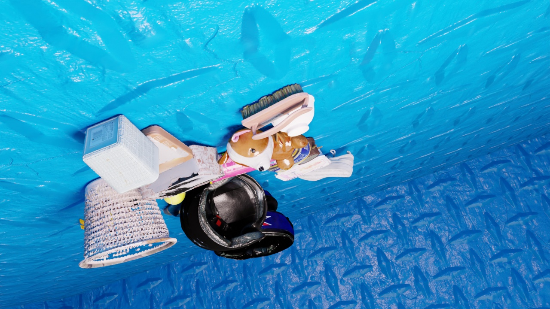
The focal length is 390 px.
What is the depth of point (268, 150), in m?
0.885
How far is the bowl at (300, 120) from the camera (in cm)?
89.1
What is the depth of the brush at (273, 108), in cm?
81.3
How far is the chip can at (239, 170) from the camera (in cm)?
105.7
